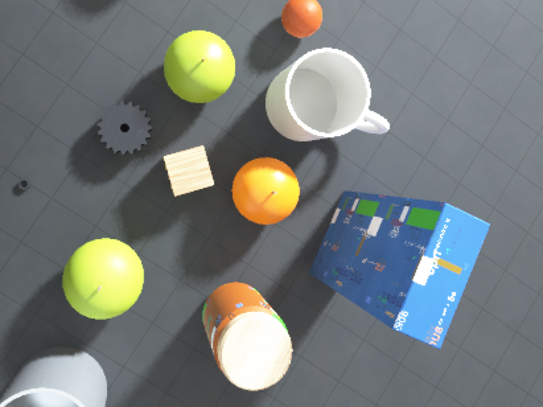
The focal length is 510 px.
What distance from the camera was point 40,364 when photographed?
0.437 m

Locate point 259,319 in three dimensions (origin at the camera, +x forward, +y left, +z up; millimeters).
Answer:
(401, 10, -88)

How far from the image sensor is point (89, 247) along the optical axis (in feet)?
1.412

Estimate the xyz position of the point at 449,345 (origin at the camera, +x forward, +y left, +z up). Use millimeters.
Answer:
(568, -187, -149)

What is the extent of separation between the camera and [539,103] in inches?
22.63

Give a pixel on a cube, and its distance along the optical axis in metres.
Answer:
(188, 171), 0.454 metres

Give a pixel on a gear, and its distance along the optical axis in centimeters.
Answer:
(119, 122), 45.0 centimeters

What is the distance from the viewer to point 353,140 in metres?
0.528

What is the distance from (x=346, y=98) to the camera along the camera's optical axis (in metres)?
0.491

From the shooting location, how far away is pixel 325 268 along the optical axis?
0.491 m

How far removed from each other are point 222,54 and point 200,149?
87 millimetres

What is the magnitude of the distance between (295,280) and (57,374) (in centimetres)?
23.4

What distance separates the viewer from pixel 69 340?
477 millimetres

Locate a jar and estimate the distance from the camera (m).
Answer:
(246, 337), 0.400 m

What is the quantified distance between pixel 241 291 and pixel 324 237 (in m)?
0.110

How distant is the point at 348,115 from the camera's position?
18.85 inches
